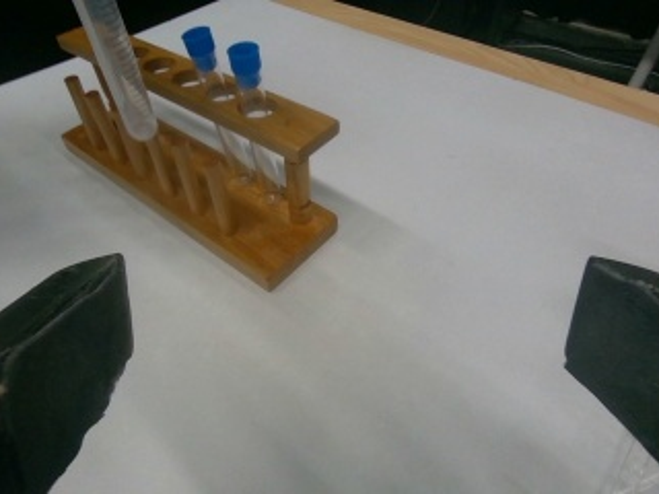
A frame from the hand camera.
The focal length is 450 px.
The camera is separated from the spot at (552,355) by 0.24 m.
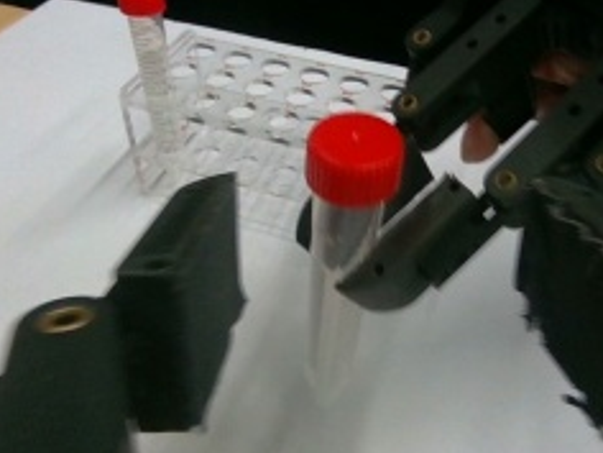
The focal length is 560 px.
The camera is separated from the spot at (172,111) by 0.30 m.
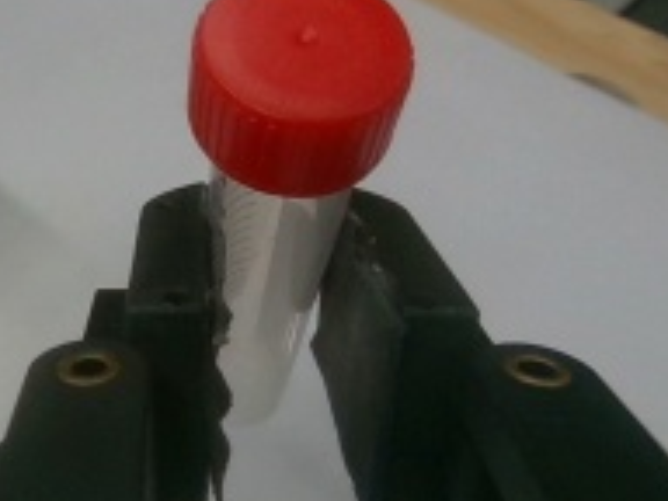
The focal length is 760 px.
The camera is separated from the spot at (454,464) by 0.08 m.
